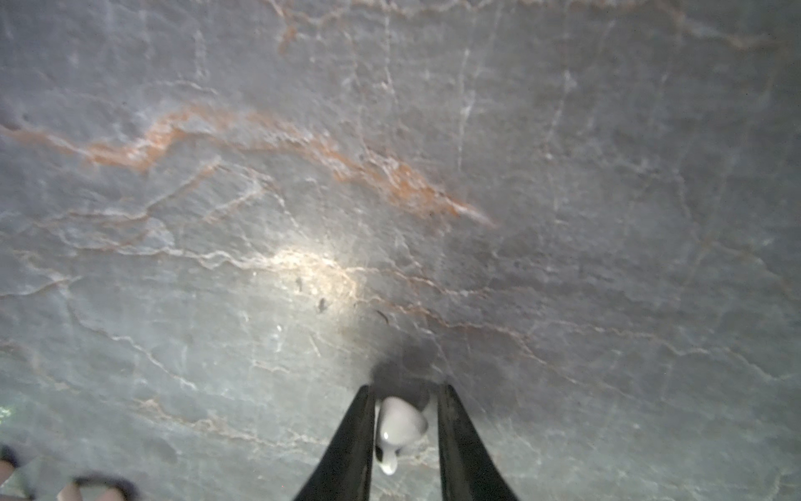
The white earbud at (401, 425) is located 0.8 centimetres from the end effector's fingertips.
